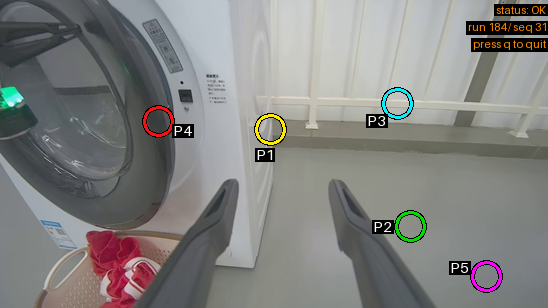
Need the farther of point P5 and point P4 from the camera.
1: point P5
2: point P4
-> 1
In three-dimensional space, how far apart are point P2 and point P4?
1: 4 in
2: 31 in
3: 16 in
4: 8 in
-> 2
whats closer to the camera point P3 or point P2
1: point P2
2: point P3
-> 1
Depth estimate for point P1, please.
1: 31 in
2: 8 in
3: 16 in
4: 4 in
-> 1
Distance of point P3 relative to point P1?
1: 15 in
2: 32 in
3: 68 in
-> 2
